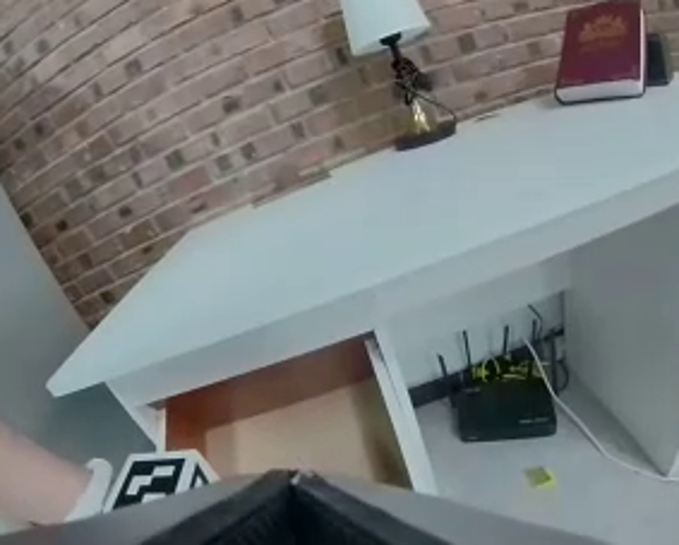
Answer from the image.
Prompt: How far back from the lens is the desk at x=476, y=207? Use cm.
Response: 33.3 cm

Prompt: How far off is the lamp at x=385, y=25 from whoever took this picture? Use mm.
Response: 578 mm

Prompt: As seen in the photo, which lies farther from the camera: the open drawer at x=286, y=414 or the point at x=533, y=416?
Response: The point at x=533, y=416

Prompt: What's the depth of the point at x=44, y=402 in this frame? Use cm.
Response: 59.1 cm

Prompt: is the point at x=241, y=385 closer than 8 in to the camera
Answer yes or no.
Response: No

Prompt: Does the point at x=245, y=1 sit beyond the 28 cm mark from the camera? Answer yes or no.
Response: Yes

